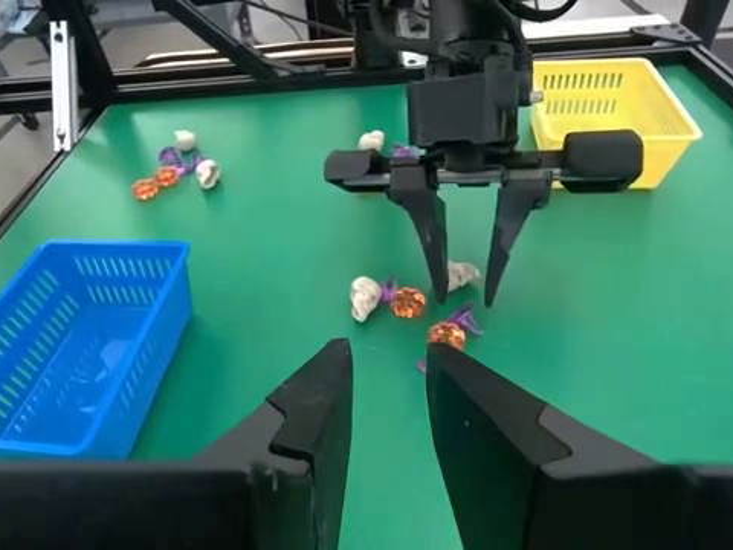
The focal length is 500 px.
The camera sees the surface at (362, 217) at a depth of 17 inches.
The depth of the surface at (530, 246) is 16 inches.
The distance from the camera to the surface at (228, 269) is 15 inches.
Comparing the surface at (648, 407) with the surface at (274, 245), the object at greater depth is the surface at (274, 245).
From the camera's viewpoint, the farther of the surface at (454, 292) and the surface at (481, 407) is the surface at (454, 292).
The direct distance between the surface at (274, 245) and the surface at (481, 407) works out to 14 inches.
